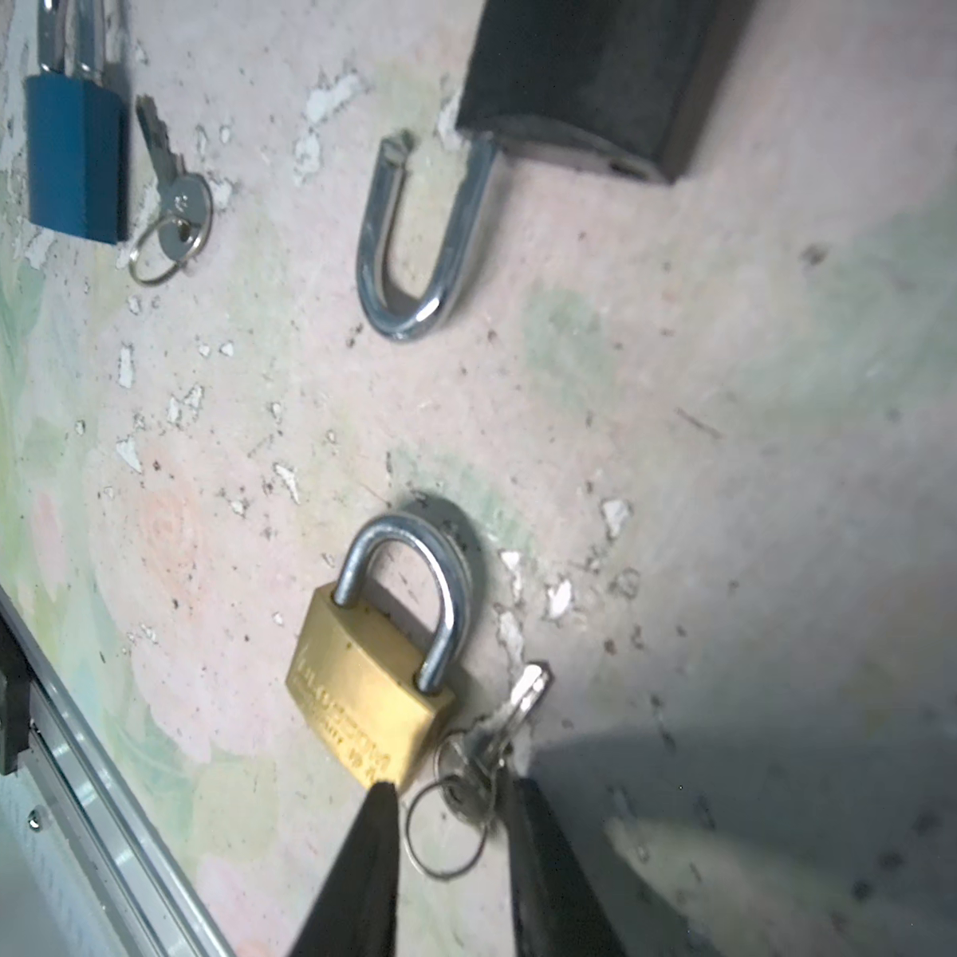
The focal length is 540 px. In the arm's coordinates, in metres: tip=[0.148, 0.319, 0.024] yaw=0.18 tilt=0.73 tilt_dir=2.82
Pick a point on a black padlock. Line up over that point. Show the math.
Black padlock: at (579, 82)
Where the gripper would land: (469, 783)
Error right in the picture ≈ 0.024 m
Error up in the picture ≈ 0.100 m
Picture right, in the arm's axes = (cos(yaw), sin(yaw)) = (cos(0.18), sin(0.18)) = (0.984, 0.179)
Picture up, in the arm's axes = (-sin(yaw), cos(yaw)) = (-0.179, 0.984)
Move = error right * picture right + error up * picture up = 0.024 * (0.984, 0.179) + 0.100 * (-0.179, 0.984) = (0.006, 0.103) m
Target = tip + move = (0.148, 0.319) + (0.006, 0.103) = (0.154, 0.422) m
Length of the move = sqrt(0.006^2 + 0.103^2) = 0.103 m
Lined up before the move (within 0.02 m)? 0.103 >= 0.02, so no
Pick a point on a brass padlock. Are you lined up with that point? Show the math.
Brass padlock: at (372, 688)
Where the gripper would land: (469, 783)
Error right in the picture ≈ -0.015 m
Error up in the picture ≈ 0.016 m
Picture right, in the arm's axes = (cos(yaw), sin(yaw)) = (cos(0.18), sin(0.18)) = (0.984, 0.179)
Picture up, in the arm's axes = (-sin(yaw), cos(yaw)) = (-0.179, 0.984)
Move = error right * picture right + error up * picture up = -0.015 * (0.984, 0.179) + 0.016 * (-0.179, 0.984) = (-0.018, 0.013) m
Target = tip + move = (0.148, 0.319) + (-0.018, 0.013) = (0.130, 0.332) m
Length of the move = sqrt((-0.018)^2 + 0.013^2) = 0.022 m
Lined up (within 0.02 m)? 0.022 >= 0.02, so no
